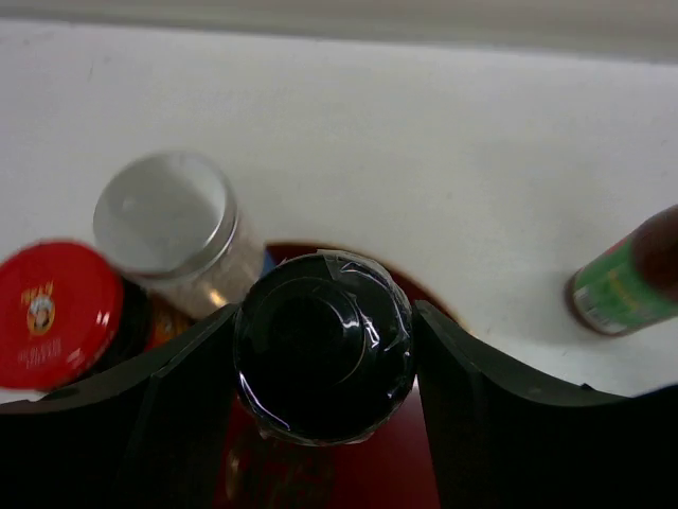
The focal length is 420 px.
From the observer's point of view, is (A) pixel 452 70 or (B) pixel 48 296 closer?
(B) pixel 48 296

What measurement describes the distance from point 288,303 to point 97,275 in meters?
0.11

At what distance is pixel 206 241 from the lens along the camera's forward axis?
170 millimetres

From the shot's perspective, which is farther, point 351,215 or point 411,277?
point 351,215

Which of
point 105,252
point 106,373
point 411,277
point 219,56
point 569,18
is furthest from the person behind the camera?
point 219,56

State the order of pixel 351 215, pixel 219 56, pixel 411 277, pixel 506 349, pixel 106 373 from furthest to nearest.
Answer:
pixel 219 56
pixel 351 215
pixel 411 277
pixel 506 349
pixel 106 373

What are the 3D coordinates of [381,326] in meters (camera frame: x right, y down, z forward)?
(0.012, 0.020, 0.121)

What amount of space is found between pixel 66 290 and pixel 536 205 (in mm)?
325

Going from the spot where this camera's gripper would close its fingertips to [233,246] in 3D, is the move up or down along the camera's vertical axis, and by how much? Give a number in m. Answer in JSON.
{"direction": "up", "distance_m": 0.025}

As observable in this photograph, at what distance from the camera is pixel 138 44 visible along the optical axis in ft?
1.45

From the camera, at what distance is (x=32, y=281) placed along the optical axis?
182mm

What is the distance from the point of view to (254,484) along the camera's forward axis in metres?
0.26

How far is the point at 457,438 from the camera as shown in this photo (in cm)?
9.2

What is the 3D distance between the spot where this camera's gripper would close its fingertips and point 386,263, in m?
0.18

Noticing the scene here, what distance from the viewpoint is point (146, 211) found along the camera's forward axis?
0.579ft

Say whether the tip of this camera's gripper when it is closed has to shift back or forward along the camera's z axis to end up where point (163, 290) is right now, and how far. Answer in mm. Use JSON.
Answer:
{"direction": "forward", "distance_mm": 24}

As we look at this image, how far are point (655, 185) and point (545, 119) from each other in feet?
0.34

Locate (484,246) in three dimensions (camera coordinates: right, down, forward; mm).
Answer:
(112, -9, 325)

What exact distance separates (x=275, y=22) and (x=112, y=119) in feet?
0.62

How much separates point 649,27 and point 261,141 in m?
0.36

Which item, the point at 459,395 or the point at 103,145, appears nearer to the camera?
the point at 459,395

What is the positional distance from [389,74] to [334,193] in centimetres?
14.3

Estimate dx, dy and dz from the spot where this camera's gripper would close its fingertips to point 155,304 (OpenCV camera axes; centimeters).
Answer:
(-8.5, 0.3, 5.1)

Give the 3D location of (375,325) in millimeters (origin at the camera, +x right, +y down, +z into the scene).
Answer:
(10, 19, 121)

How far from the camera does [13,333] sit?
174 mm

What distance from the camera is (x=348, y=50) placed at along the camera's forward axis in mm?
419

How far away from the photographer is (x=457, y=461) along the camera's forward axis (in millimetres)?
92
